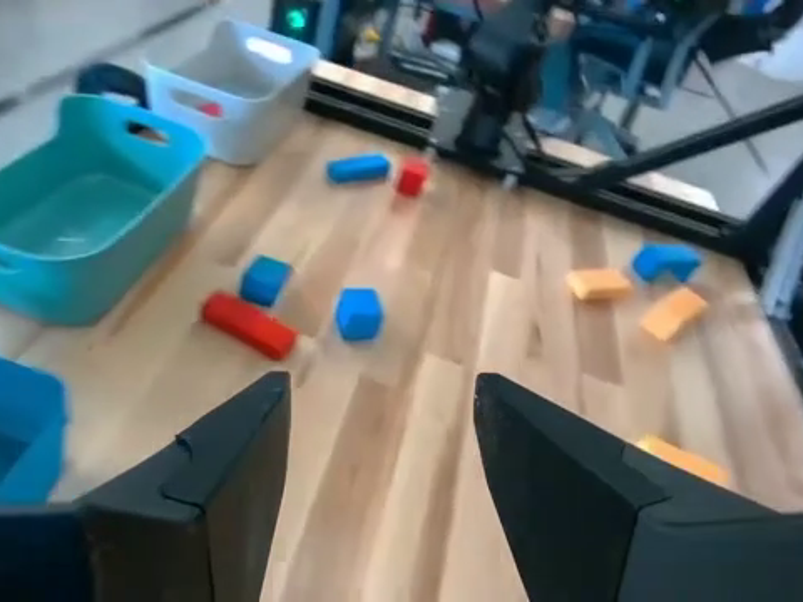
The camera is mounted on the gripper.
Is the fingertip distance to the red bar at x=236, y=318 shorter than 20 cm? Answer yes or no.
No.

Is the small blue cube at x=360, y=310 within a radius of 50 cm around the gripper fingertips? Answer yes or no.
Yes.

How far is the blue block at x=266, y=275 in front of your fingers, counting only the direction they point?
About 33.2 cm.

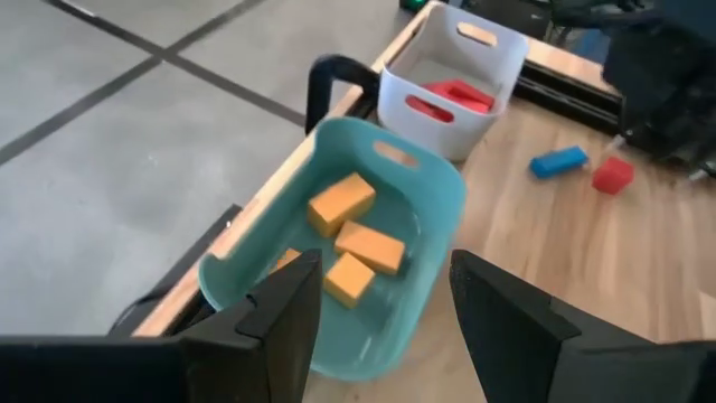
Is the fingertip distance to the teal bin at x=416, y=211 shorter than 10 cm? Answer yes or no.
No.

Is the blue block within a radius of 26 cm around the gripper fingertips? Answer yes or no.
No.

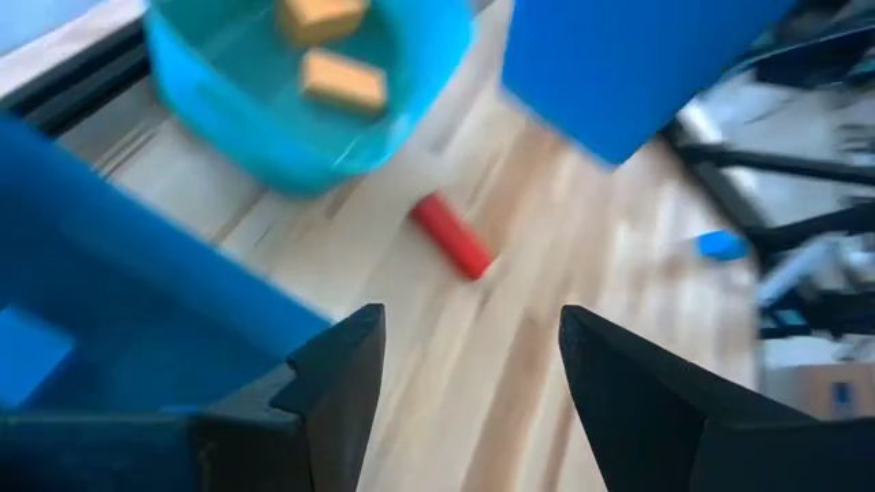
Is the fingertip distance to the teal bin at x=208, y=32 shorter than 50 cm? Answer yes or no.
Yes.

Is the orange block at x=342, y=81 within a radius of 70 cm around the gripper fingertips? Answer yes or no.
Yes.

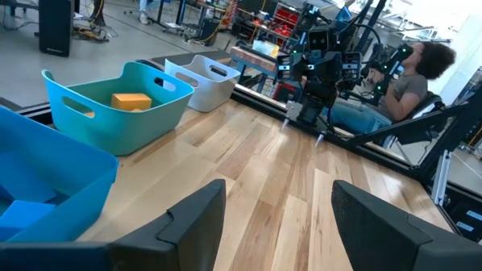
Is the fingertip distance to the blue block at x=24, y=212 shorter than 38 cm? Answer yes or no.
Yes.

